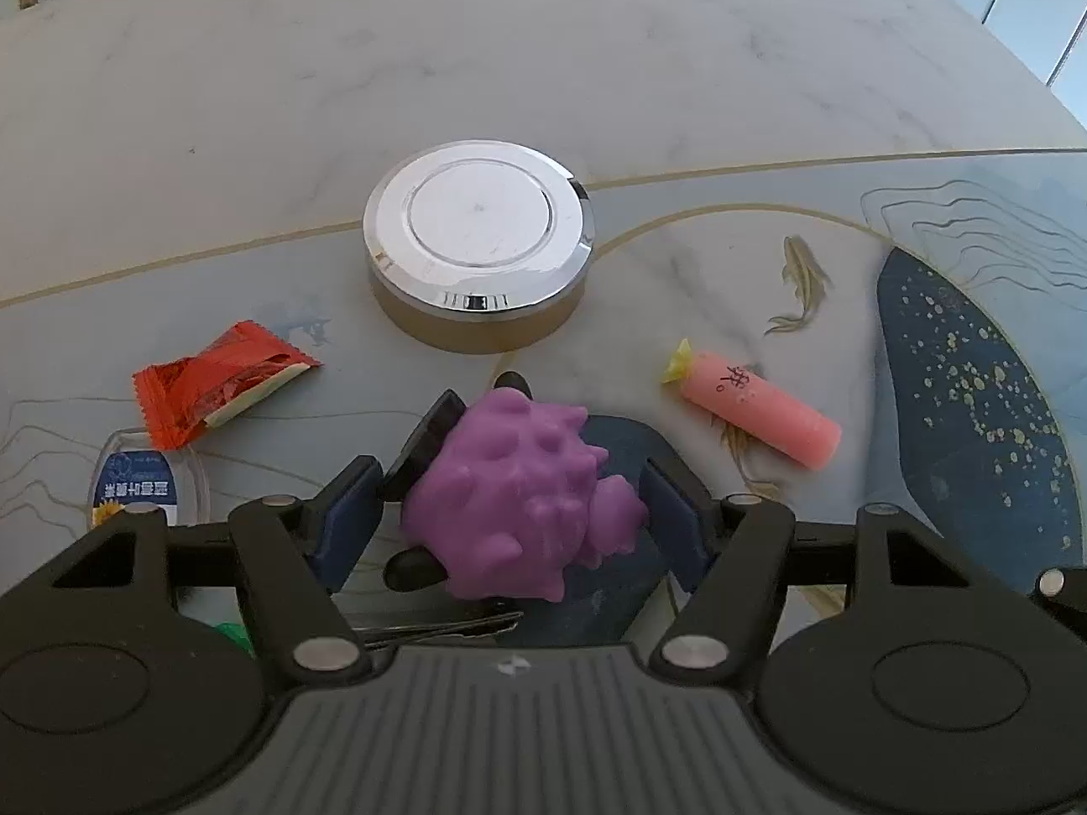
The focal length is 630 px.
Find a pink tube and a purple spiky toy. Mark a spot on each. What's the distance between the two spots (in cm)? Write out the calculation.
Pink tube: pixel (758, 415), depth ≈ 17.9 cm
Purple spiky toy: pixel (523, 498), depth ≈ 12.6 cm
Offset in the image plane ≈ 7.3 cm
Depth offset = 17.9 - 12.6 = 5.3 cm
Straight-line distance = sqrt(offset in the image plane^2 + depth offset^2) = sqrt(7.3^2 + 5.3^2) = 9.0 cm
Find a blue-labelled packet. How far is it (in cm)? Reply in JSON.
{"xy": [135, 490], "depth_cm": 14.8}
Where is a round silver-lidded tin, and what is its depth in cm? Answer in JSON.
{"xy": [477, 242], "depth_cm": 19.5}
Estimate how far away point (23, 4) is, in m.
0.533
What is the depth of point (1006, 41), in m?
1.486
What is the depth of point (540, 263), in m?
0.193
